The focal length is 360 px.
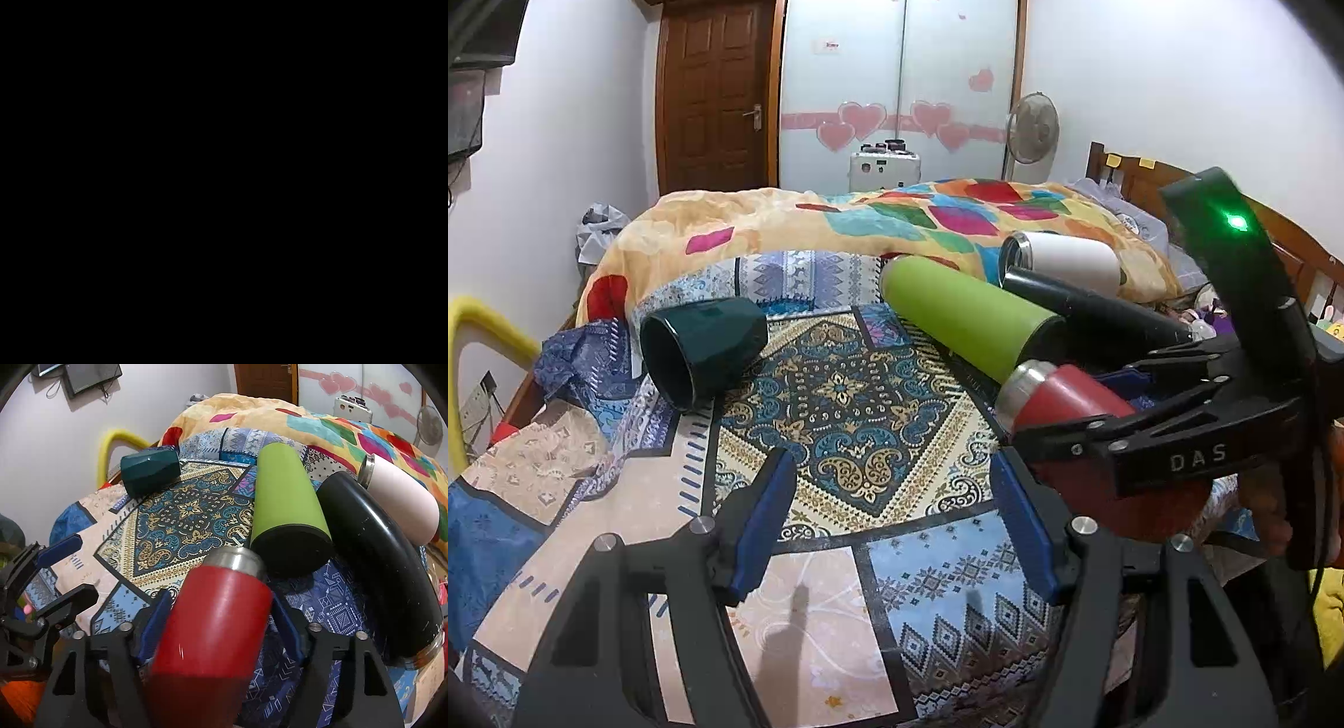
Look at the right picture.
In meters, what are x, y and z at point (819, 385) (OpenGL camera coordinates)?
(-0.056, -0.015, -0.260)

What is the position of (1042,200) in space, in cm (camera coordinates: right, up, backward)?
(47.3, 52.7, -101.6)

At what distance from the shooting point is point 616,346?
47.8 cm

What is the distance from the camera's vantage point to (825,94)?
1.588m

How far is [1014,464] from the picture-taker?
101 millimetres

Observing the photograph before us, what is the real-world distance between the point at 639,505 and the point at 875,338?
23.1 centimetres

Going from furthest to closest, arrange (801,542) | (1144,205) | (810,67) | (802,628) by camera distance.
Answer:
(810,67) > (1144,205) > (801,542) > (802,628)

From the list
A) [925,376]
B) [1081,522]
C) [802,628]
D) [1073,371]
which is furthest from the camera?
[925,376]

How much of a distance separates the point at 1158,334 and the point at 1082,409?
0.164m

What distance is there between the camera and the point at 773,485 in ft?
0.306

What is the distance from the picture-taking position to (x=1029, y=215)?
92.0 cm

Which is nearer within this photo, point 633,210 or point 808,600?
point 808,600

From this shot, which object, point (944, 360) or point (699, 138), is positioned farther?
point (699, 138)

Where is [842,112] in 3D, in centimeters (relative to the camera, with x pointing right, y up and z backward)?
(-30.5, 144.0, -168.0)

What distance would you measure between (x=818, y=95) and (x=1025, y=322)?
2.077 meters

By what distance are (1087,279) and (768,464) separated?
37.4cm

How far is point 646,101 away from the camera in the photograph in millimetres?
1575

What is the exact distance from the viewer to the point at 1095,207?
3.427ft

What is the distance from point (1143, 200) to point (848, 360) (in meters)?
1.594

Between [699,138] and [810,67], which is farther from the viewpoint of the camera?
[699,138]

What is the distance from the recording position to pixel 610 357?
1.529 ft

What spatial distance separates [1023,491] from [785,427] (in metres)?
0.170

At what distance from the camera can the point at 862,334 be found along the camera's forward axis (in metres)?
0.323
